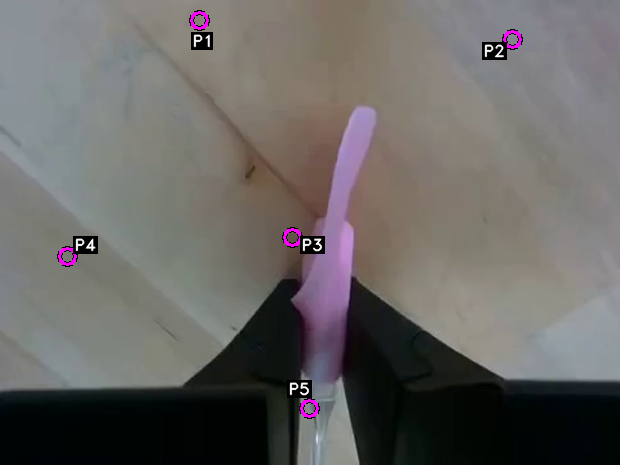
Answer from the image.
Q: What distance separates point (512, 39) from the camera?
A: Roughly 2.6 inches.
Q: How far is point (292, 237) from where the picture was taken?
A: Roughly 3.0 inches.
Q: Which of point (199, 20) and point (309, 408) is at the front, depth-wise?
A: Point (199, 20).
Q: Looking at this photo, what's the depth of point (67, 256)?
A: Roughly 2.9 inches.
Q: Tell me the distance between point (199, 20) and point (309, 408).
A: Roughly 3.2 inches.
